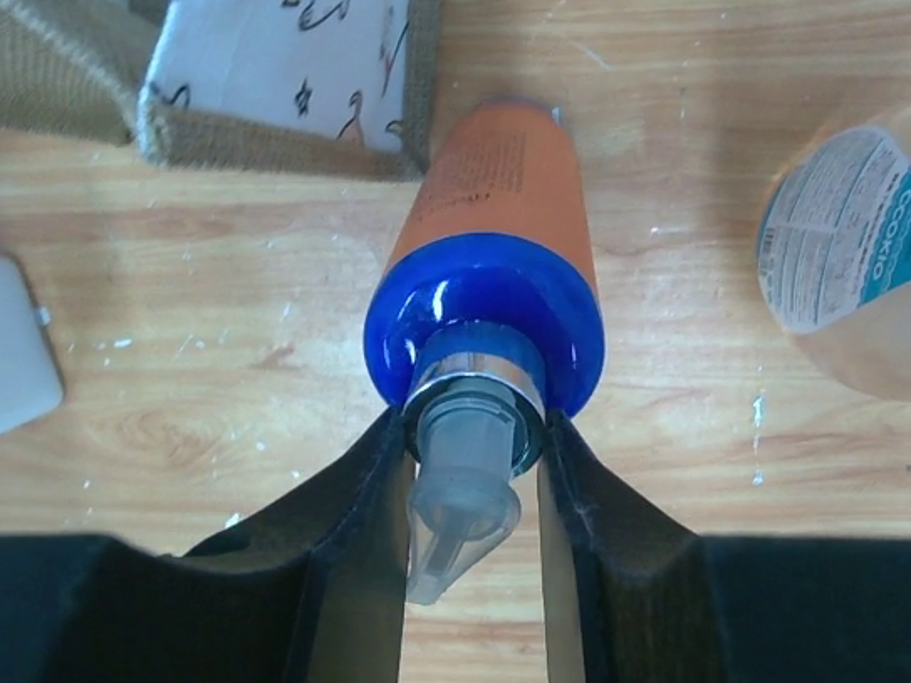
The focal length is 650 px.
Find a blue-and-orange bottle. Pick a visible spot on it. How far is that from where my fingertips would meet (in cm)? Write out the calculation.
Where the fingertips would meet: at (478, 424), depth: about 14.9 cm
Blue-and-orange bottle: at (484, 334), depth: about 13.9 cm
Ahead = object depth - fingertip depth = 13.9 - 14.9 = -1.0 cm
Right of the fingertips: about 0.2 cm
Down from the fingertips: about -2.0 cm
Distance = sqrt(ahead^2 + right^2 + down^2) = sqrt((-1.0)^2 + 0.2^2 + (-2.0)^2) = 2.2 cm
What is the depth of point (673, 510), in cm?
29.7
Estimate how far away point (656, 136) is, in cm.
26.1
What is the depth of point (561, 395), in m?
0.153
